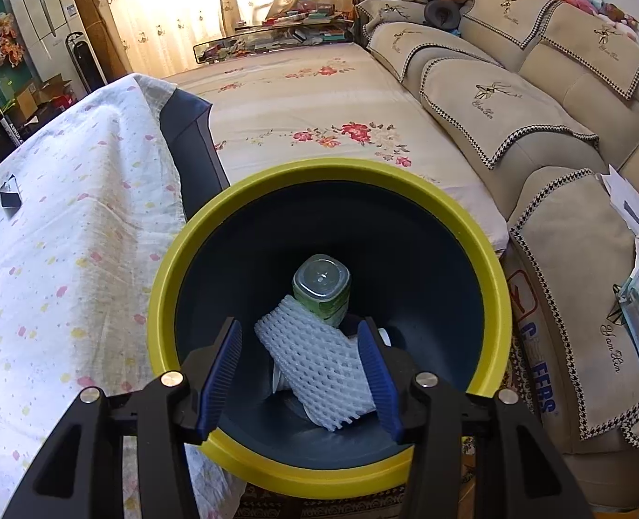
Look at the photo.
Depth estimate for the surface at (474, 127), please. Measure in cm. Answer in a sentence.
=> The estimated depth of the surface at (474, 127) from the camera is 75.6 centimetres.
Which one is more in the foreground, the surface at (272, 163) or the surface at (201, 186)? Answer in a sentence.
=> Comparing how far the surface at (272, 163) and the surface at (201, 186) are from the camera, the nearer is the surface at (201, 186).
How far is the surface at (308, 211) away from the surface at (201, 186)? Measure in cm. Answer in a sentence.
=> Going straight from the surface at (308, 211) to the surface at (201, 186) covers 28.2 centimetres.
Range to the surface at (308, 211)? Measure in cm. Answer in a sentence.
=> The surface at (308, 211) is at a depth of 24.3 centimetres.
Please determine how far apart the surface at (387, 195) and the surface at (246, 68) are. Measure in cm. Answer in a sentence.
=> As the crow flies, the surface at (387, 195) to the surface at (246, 68) is 187.7 centimetres.
